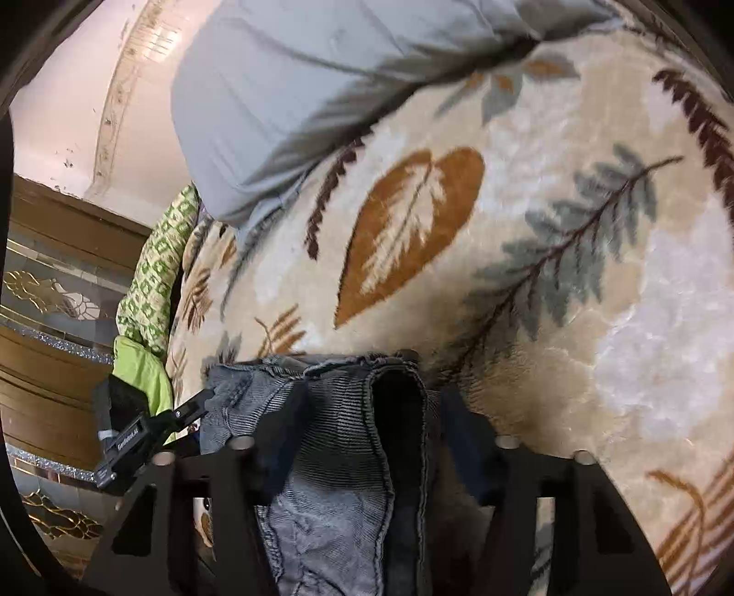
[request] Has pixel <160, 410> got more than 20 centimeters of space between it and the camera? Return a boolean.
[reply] true
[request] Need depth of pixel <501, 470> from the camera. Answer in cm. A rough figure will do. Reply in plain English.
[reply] Around 7 centimeters.
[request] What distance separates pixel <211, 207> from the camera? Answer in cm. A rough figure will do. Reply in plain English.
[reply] It's about 38 centimeters away.
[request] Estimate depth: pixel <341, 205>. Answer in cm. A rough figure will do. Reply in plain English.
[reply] Depth: 27 centimeters.
